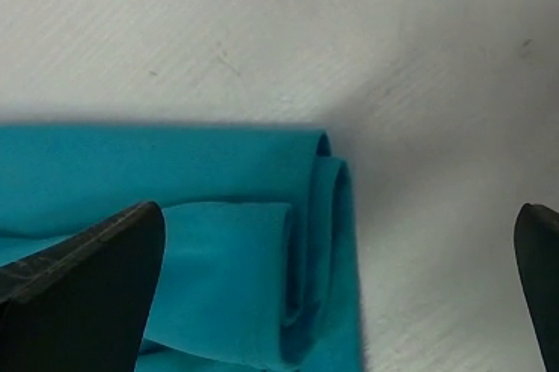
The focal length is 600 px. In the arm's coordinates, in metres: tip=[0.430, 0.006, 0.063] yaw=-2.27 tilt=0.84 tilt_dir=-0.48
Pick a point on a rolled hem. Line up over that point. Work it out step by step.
Rolled hem: pixel (320, 241)
Going straight down, the gripper lands at: (365, 180)
Offset right in the picture ≈ -0.012 m
Offset up in the picture ≈ -0.019 m
Picture right, in the arm's axes = (cos(yaw), sin(yaw)) = (cos(-2.27), sin(-2.27)) = (-0.644, -0.765)
Picture up, in the arm's axes = (-sin(yaw), cos(yaw)) = (0.765, -0.644)
Move = offset right * picture right + offset up * picture up = -0.012 * (-0.644, -0.765) + (-0.019) * (0.765, -0.644) = (-0.007, 0.021) m
Goal = tip + move = (0.430, 0.006) + (-0.007, 0.021) = (0.423, 0.027) m
Distance to move = sqrt((-0.007)^2 + 0.021^2) = 0.022 m
Lined up before the move (within 0.02 m)? 0.022 >= 0.02, so no
